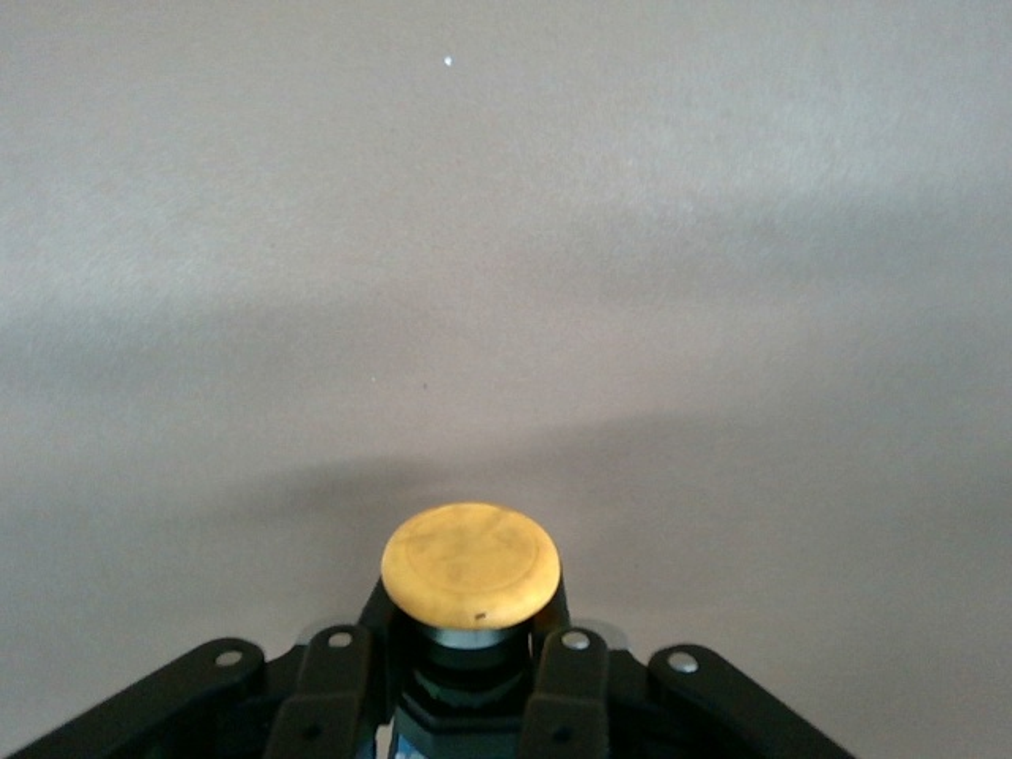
The button has a width of 39mm.
The range from the camera to the button is 128mm.
